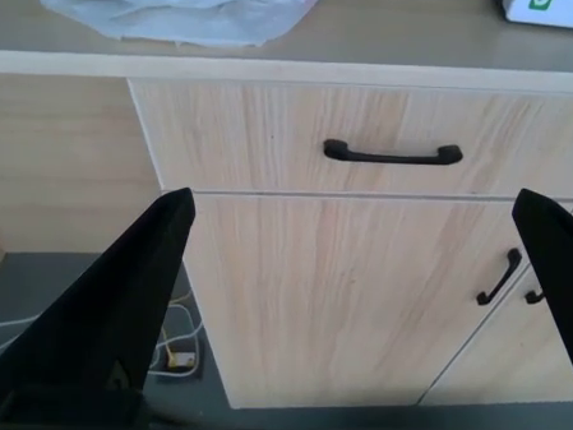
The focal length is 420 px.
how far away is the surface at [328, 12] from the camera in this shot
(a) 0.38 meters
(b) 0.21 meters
(a) 0.38 meters
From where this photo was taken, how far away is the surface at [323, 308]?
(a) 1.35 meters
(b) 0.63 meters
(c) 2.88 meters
(b) 0.63 meters
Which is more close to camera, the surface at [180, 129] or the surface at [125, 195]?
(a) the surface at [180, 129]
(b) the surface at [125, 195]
(a) the surface at [180, 129]
